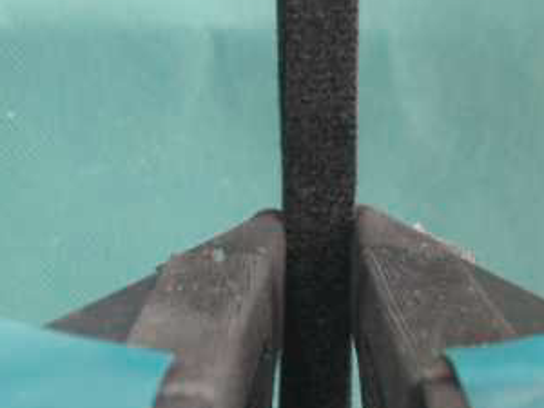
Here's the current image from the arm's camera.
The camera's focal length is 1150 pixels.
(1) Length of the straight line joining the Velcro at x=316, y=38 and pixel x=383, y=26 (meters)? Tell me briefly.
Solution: Estimated: 0.130 metres.
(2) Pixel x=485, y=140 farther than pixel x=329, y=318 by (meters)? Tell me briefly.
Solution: Pixel x=485, y=140 sits 0.112 metres further back.
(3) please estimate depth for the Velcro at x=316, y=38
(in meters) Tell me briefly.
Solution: Close to 0.137 metres.
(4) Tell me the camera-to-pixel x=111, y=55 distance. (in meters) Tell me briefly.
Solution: The depth is 0.263 metres.
